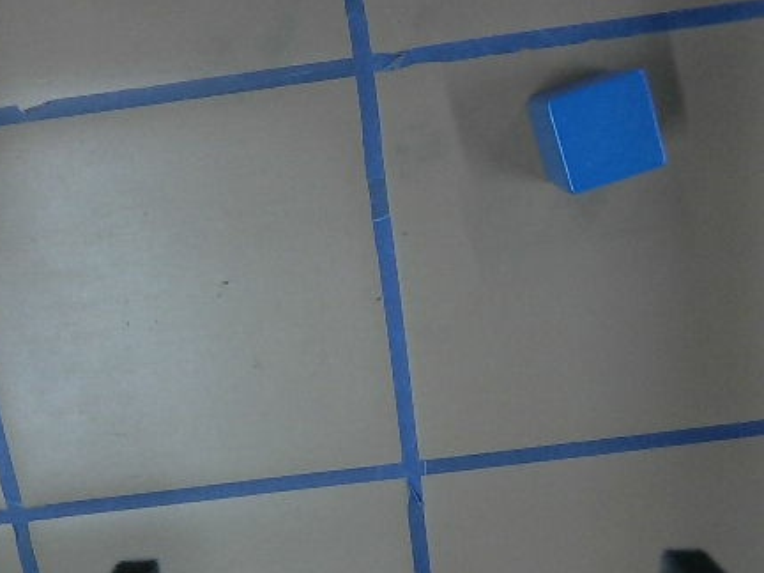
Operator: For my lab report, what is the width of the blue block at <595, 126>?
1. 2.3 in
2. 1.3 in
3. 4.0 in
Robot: 1
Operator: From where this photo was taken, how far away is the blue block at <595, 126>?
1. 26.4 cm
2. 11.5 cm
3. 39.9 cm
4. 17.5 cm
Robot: 3
